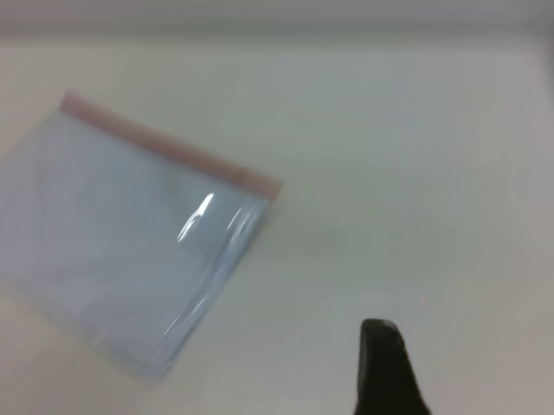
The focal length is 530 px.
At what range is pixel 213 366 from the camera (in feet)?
1.62

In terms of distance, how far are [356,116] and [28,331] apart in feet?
1.42

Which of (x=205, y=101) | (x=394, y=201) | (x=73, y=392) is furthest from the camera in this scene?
(x=205, y=101)

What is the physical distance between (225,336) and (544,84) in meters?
0.49

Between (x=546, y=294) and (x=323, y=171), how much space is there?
0.843ft

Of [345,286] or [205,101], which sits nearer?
[345,286]

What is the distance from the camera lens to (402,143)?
2.022ft

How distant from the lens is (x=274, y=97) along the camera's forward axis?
2.189ft

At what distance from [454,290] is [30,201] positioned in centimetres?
47.0

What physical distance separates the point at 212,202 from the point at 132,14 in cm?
30.3

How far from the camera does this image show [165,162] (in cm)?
62.2

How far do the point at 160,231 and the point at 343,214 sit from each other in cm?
19.9

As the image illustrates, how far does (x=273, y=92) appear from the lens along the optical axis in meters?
0.67

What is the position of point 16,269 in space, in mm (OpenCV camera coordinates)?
(-270, 61, 562)

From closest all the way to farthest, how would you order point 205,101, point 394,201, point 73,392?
point 73,392, point 394,201, point 205,101

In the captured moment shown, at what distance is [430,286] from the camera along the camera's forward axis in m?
0.52

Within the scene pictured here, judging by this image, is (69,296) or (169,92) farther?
(169,92)

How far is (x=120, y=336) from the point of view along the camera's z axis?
51.6 cm

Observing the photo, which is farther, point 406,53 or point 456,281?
point 406,53

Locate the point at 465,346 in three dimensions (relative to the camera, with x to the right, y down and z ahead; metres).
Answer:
(0.177, 0.123, 0.486)

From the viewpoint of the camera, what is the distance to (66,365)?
0.51 meters

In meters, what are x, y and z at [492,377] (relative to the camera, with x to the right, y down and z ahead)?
(0.194, 0.147, 0.470)

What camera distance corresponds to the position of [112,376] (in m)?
0.50
